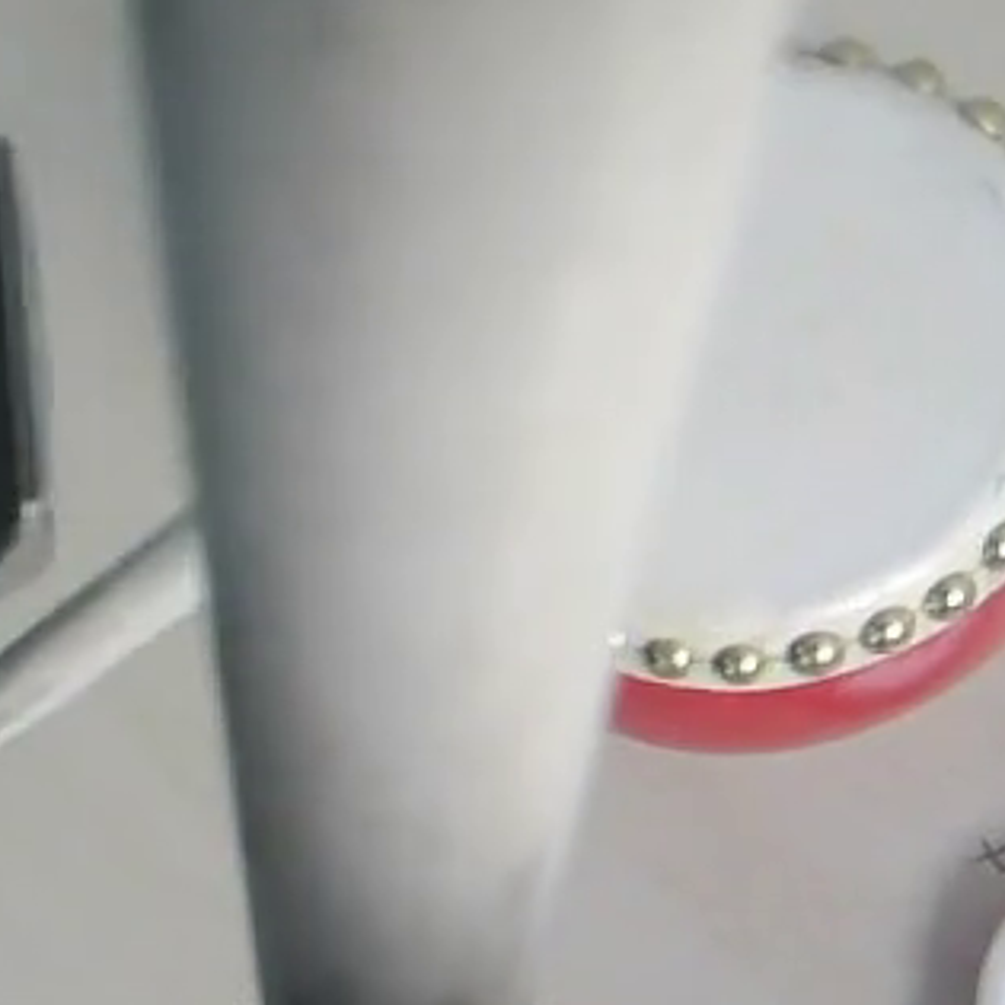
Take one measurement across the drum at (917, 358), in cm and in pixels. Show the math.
True size ≈ 12.2 cm
Endpoints: (806, 743), (991, 102)
Size in the image = √((991 − 806)² + (743 − 102)²) = 667 px
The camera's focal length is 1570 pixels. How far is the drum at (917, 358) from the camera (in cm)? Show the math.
Depth = focal length × true size / size in the image = 1570 × 12.2 / 667 = 28.7 cm
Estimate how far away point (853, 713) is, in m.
0.307
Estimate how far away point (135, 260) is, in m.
0.436
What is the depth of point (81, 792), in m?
0.421
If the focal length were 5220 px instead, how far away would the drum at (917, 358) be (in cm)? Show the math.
Depth = focal length × true size / size in the image = 5220 × 12.2 / 667 = 95.5 cm
